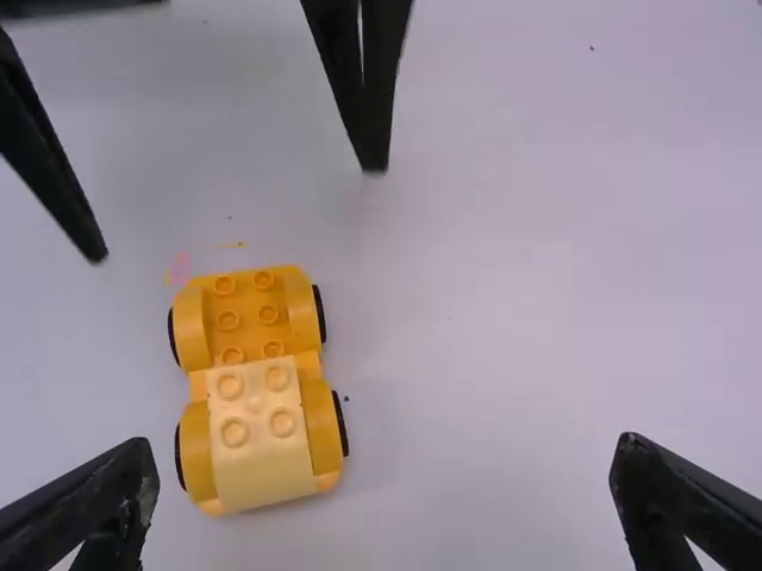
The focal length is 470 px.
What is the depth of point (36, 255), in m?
0.216
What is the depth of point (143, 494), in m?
0.091
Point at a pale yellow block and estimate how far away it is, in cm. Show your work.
Location: (257, 431)
Opposite edges: (245, 362), (269, 503)
Apparent size = √((269 − 245)² + (503 − 362)²) = 143 px
Real size ≈ 5.0 cm
Distance from the camera = focal length × real size ÷ apparent size = 470 × 5.0 ÷ 143 = 16.4 cm
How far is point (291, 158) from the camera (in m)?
0.257
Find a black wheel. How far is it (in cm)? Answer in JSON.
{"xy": [316, 290], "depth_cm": 20.3}
